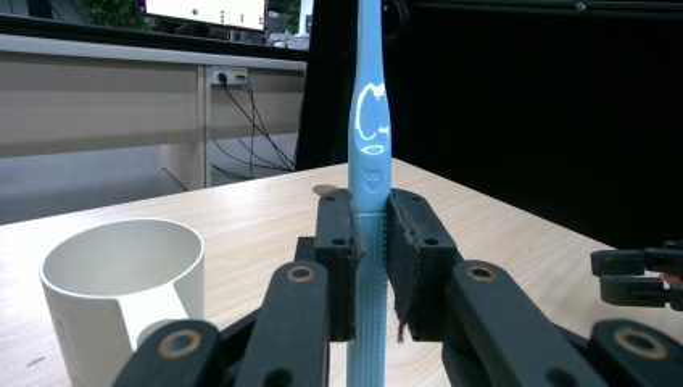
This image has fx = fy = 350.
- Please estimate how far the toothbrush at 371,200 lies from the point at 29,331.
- Between the toothbrush at 371,200 and the point at 29,331, the distance is 283 mm.
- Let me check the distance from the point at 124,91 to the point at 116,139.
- The segment joining the point at 124,91 and the point at 116,139 has a length of 186 mm.
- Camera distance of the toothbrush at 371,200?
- The camera sees the toothbrush at 371,200 at a depth of 95 mm.
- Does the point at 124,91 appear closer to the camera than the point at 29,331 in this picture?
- no
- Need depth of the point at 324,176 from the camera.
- The estimated depth of the point at 324,176 from the camera is 581 mm.
